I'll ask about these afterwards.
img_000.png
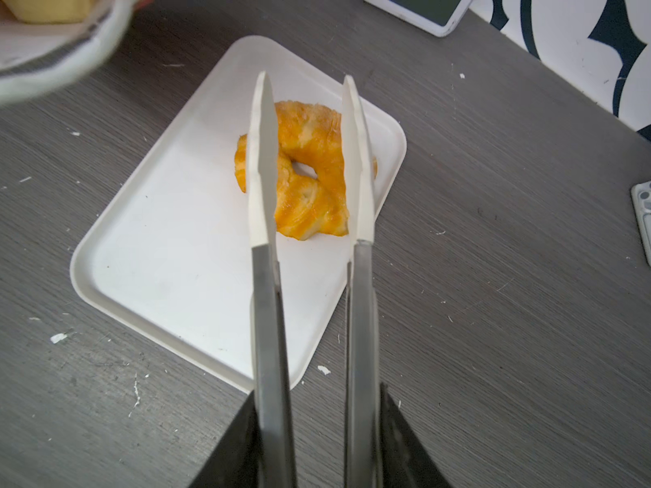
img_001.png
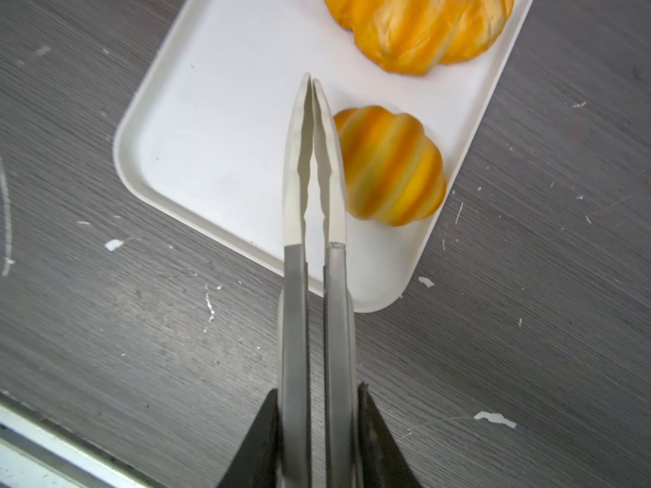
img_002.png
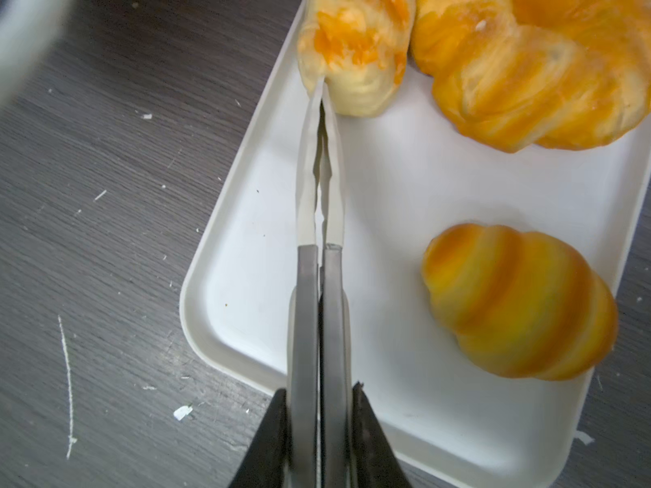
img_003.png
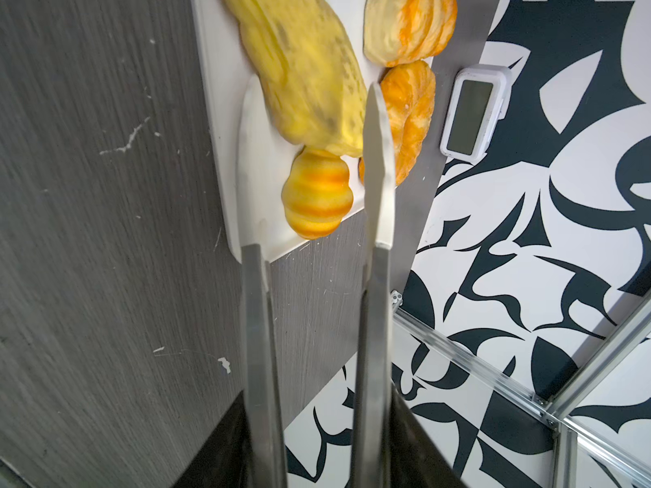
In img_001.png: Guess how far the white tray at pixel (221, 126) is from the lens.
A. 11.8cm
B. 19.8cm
B
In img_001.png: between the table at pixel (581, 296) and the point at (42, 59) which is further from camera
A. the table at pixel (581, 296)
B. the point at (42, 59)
A
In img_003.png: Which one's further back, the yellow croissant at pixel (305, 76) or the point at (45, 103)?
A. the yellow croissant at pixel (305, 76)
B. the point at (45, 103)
A
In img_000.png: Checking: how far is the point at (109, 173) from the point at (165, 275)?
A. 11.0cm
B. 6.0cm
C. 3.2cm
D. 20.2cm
A
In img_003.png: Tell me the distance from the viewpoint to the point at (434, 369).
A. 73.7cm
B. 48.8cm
A
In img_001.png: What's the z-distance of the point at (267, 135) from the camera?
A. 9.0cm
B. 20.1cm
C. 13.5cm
B
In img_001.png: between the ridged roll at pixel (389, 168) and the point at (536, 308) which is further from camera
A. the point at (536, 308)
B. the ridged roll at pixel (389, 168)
A
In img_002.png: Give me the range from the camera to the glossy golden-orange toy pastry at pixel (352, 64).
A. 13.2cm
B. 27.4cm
A
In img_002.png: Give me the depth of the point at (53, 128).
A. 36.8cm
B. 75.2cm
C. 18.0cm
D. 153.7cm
C
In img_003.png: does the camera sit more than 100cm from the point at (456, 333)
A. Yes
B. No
B
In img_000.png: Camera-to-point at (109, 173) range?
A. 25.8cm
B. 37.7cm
A
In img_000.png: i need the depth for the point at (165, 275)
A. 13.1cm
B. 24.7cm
B
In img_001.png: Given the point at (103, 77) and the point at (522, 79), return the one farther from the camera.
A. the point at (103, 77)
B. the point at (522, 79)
B
